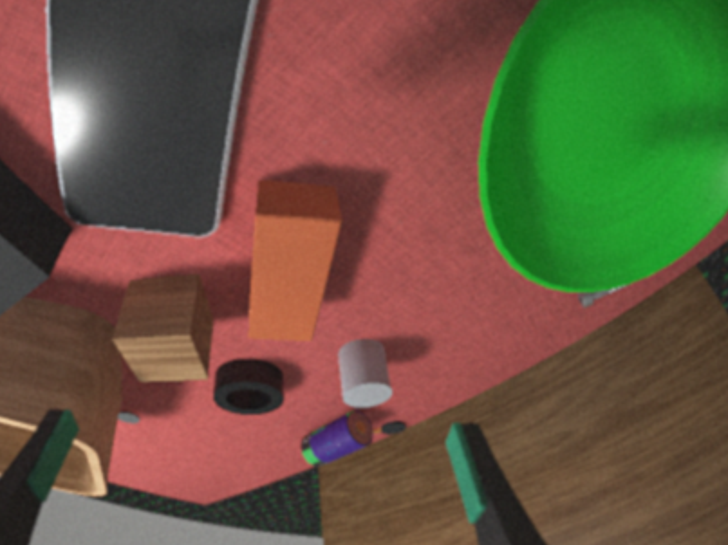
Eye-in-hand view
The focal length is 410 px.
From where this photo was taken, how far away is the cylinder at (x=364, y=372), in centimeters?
24.8 centimeters, roughly.
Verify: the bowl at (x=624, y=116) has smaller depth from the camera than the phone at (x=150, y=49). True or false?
False
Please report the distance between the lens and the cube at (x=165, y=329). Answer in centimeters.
About 17.8 centimeters.
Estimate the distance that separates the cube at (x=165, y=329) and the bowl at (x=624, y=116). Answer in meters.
Best guess: 0.245 meters.
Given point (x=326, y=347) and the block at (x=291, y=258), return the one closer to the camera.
Closer: the block at (x=291, y=258)
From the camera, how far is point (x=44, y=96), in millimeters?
It's about 121 millimeters away.
